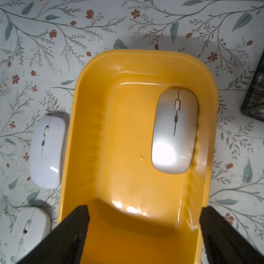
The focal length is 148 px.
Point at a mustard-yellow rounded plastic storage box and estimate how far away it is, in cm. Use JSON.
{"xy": [82, 141], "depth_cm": 19.4}
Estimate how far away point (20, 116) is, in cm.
28.0
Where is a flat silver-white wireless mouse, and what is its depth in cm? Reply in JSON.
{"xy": [175, 130], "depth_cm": 19.2}
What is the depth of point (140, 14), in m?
0.245
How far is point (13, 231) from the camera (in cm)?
24.9
